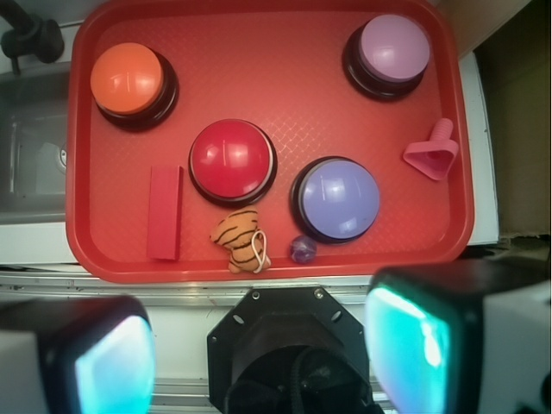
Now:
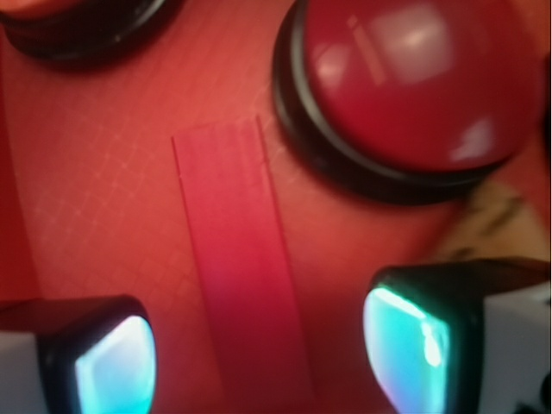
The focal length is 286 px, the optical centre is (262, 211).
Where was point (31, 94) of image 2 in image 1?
[103, 132]
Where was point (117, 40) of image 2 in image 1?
[142, 125]
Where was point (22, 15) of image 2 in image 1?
[110, 111]
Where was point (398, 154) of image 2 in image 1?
[210, 188]
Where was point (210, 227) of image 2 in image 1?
[156, 197]
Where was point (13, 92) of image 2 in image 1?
[95, 128]
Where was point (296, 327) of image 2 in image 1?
[174, 233]
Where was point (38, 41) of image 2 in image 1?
[112, 117]
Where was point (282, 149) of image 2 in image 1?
[188, 178]
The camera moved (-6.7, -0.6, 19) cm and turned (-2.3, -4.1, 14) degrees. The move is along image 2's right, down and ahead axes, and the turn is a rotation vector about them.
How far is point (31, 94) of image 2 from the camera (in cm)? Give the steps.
In image 1: (103, 132)
Lens distortion: too large to triangulate
Depth ≈ 10.5 cm
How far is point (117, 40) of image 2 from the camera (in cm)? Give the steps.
In image 1: (142, 125)
Lens distortion: too large to triangulate
Depth ≈ 9.6 cm
